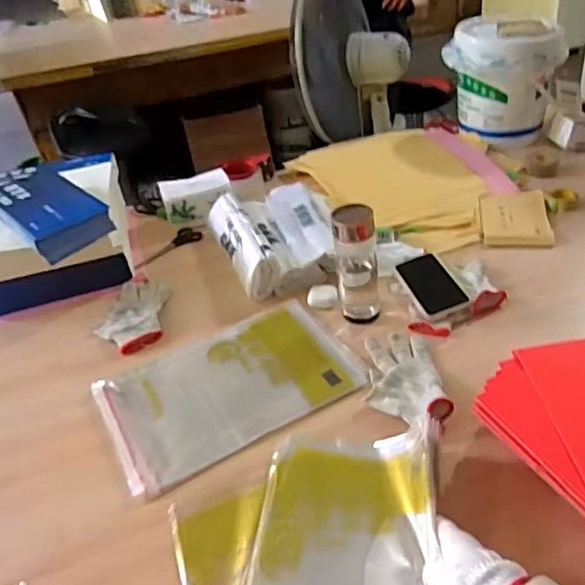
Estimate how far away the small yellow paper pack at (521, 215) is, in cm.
113.4
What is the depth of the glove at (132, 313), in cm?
95.0
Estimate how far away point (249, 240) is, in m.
1.035
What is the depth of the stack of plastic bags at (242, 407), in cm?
82.0
